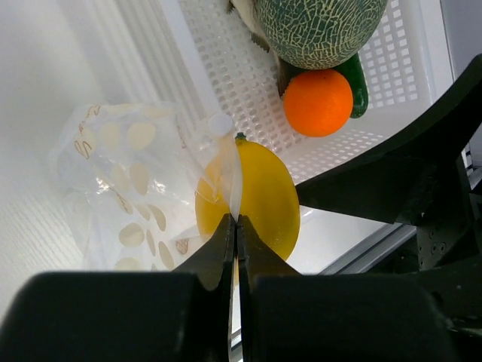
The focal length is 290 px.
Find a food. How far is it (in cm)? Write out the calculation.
Position in the image: (318, 97)
Opposite edges: (284, 106), (353, 100)
Span in the image = sqrt((353 - 284)^2 + (106 - 100)^2) = 69 px
True span: about 7.5 cm
Distance from the camera = focal length * true span / span in the image = 290 * 7.5 / 69 = 31.5 cm
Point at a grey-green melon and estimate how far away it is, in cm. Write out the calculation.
Position in the image: (313, 34)
Opposite edges: (263, 34), (371, 34)
Span in the image = 371 - 263 = 108 px
True span: about 10.0 cm
Distance from the camera = focal length * true span / span in the image = 290 * 10.0 / 108 = 26.9 cm
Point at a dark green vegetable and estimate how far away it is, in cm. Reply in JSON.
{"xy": [352, 71], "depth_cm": 34.5}
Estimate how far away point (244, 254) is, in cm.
9.3
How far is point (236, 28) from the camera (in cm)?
33.0
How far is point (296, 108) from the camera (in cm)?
32.0
